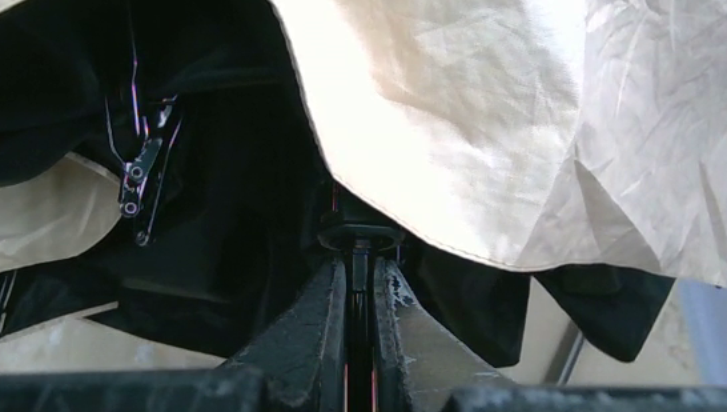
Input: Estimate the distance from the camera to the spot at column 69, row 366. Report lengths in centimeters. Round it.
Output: It's about 46cm away.
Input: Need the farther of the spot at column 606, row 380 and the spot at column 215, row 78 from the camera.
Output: Farther: the spot at column 606, row 380
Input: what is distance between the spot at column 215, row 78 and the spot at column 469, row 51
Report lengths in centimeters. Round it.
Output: 6cm
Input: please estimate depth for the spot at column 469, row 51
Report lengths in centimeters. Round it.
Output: Its depth is about 13cm.
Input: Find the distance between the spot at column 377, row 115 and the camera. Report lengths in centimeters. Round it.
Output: I'd estimate 13cm.
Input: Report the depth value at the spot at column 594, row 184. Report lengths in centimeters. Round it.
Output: 15cm, roughly.
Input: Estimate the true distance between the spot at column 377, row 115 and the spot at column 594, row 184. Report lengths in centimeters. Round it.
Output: ~6cm
